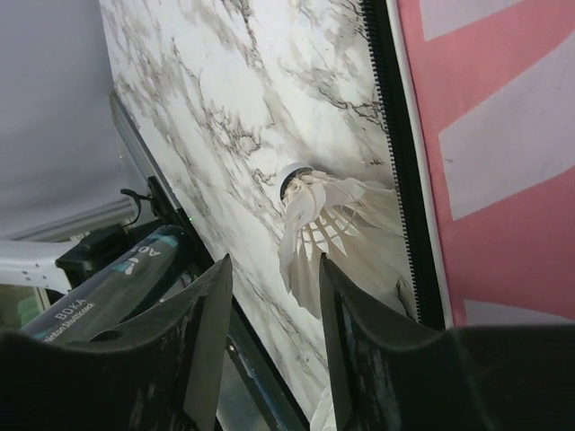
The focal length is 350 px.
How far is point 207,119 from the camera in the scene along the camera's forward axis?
303 mm

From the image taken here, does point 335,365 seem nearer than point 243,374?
Yes

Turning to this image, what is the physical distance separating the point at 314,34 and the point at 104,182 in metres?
0.718

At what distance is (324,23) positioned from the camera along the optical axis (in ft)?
0.520

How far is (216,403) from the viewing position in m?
0.115

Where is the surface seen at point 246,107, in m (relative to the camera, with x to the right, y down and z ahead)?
(-0.030, -0.075, 0.241)

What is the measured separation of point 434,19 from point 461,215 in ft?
0.203

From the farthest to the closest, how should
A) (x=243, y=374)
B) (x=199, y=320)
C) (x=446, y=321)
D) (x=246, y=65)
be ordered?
(x=243, y=374), (x=246, y=65), (x=446, y=321), (x=199, y=320)

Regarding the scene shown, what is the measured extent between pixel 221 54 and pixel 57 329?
9.27 inches

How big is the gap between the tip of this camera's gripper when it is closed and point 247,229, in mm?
167

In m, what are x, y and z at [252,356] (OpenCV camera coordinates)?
(-0.048, 0.174, 0.442)

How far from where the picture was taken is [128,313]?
0.328 metres

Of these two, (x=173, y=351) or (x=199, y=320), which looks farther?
(x=199, y=320)

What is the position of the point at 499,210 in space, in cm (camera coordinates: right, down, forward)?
(6.4, -0.2, 10.8)

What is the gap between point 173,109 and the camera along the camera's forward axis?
36.7cm

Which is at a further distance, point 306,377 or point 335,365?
point 306,377

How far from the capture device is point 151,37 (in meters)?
0.349

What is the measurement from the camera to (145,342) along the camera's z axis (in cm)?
6.4

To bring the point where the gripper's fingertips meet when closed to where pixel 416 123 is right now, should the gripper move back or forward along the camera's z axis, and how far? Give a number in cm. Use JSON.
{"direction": "back", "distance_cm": 3.1}

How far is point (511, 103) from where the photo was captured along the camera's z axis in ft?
0.313

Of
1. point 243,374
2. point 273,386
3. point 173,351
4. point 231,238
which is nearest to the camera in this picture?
point 173,351

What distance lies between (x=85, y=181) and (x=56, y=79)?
0.239 meters

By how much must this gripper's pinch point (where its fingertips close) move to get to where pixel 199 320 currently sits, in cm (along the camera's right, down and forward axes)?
(-1.8, 0.8, -5.4)

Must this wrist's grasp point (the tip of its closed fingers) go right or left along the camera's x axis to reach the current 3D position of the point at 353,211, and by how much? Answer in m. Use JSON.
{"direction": "right", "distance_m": 0.039}

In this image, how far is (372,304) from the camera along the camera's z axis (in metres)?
0.093

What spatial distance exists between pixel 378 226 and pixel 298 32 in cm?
10.4
